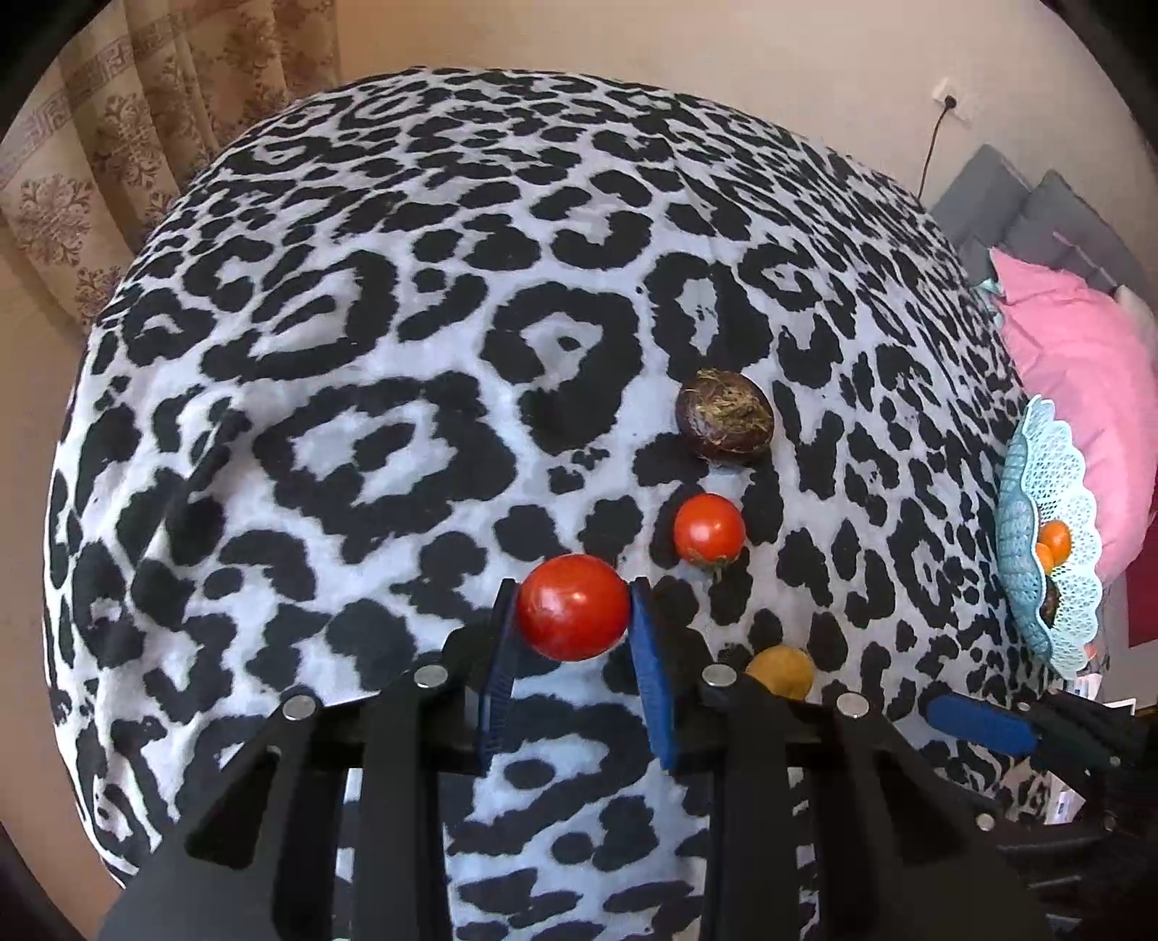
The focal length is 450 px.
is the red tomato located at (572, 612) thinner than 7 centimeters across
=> yes
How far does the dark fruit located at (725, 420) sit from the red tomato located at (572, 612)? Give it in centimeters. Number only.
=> 10.1
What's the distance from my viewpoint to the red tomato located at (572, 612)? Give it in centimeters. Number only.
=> 10.5
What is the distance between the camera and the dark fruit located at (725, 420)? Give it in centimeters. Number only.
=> 16.5
